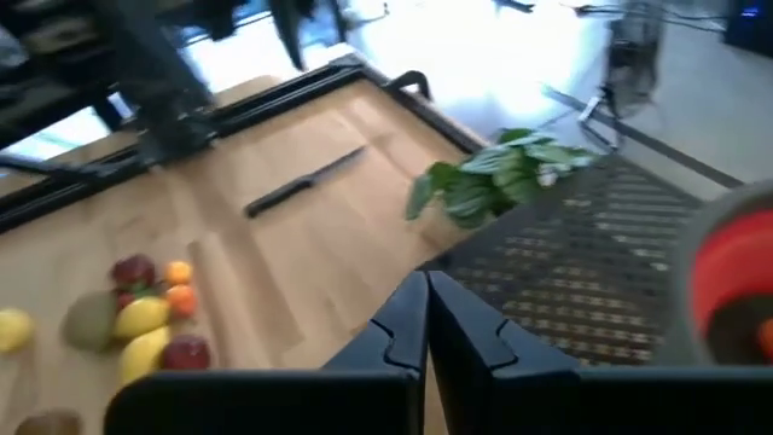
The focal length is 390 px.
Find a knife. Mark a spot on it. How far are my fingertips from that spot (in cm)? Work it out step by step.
Where the fingertips would meet: pixel (431, 283), depth ≈ 10.9 cm
Knife: pixel (307, 180), depth ≈ 57.8 cm
Forward = object depth - fingertip depth = 57.8 - 10.9 = 46.9 cm
Right of the fingertips ≈ -13.8 cm
Down from the fingertips ≈ -7.2 cm
Total distance = sqrt(forward^2 + right^2 + down^2) = sqrt(46.9^2 + (-13.8)^2 + (-7.2)^2) = 49.4 cm
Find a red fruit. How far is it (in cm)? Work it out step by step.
Position in the image: (186, 355)
Opposite edges: (162, 352), (209, 352)
Size in the image = 209 - 162 = 47 px
Physical size ≈ 4.5 cm
Depth = focal length * physical size / size in the image = 390 * 4.5 / 47 = 37.3 cm
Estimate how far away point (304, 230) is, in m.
0.52
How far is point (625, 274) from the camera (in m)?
0.26
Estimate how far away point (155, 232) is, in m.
0.56
